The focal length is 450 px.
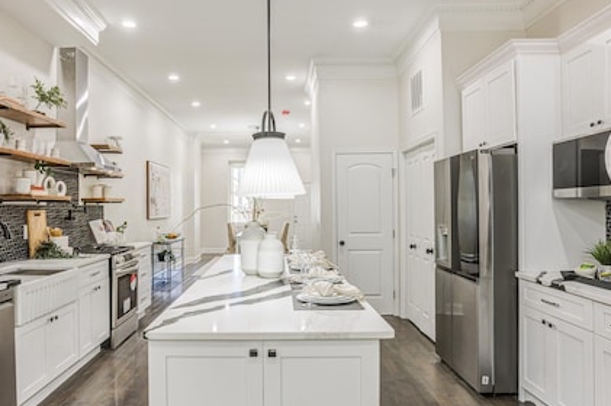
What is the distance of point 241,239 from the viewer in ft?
9.95

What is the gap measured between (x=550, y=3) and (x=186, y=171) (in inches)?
322

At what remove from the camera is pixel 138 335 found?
4.77 m

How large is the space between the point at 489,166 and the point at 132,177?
16.5ft

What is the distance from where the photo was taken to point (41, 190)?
3.65 meters

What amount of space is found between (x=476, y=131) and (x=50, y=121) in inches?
143

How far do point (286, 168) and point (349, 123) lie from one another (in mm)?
3359

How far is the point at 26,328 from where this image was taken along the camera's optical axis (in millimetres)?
2778

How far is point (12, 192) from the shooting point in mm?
3556

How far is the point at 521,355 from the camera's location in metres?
3.34

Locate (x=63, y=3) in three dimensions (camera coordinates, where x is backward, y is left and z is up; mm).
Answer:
(-3572, 2001, 1642)

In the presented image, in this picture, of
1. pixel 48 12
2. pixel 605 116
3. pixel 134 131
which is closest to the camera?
pixel 605 116

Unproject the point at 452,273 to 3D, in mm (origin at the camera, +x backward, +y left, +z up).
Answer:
(-3854, -1203, -588)

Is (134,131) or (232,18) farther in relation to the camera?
(134,131)

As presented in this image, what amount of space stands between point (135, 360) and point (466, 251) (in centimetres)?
300

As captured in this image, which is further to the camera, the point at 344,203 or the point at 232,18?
the point at 344,203

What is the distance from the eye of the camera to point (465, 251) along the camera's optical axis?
3.61 m

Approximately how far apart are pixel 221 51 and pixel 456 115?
2.71 meters

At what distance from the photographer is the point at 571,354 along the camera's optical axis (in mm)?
2814

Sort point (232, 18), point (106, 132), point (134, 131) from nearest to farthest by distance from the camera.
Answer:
point (232, 18), point (106, 132), point (134, 131)

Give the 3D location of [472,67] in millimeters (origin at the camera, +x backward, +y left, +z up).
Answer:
(-4123, -1449, 1190)

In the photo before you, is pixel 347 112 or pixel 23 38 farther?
pixel 347 112

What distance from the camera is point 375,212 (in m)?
5.71
